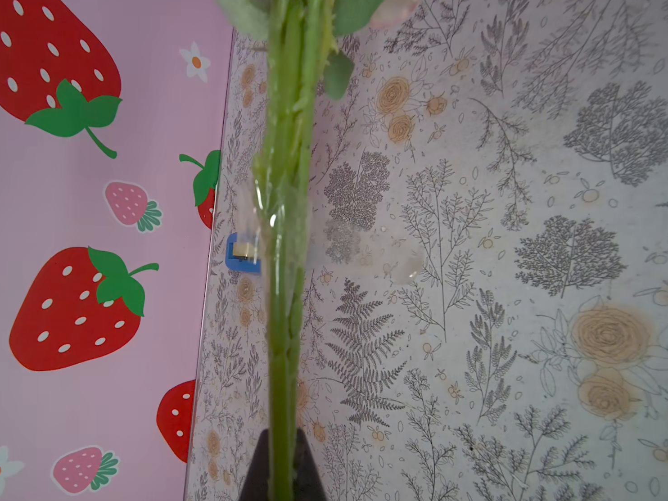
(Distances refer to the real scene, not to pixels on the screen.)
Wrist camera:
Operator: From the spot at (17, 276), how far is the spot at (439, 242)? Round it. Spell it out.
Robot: fifty centimetres
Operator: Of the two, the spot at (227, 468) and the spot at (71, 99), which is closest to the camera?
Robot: the spot at (71, 99)
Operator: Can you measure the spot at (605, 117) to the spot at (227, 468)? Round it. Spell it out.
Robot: sixty centimetres
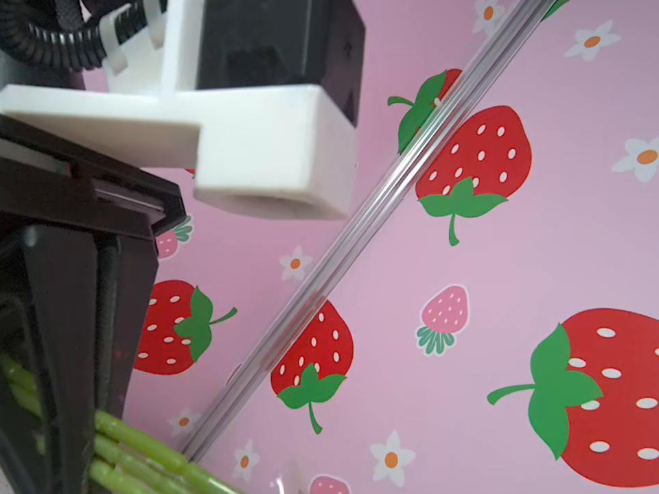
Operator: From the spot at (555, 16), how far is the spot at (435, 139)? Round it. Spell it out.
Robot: twenty-four centimetres
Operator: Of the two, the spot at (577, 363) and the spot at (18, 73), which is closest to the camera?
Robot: the spot at (18, 73)
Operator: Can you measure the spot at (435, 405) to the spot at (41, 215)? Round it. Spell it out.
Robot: fifty-eight centimetres
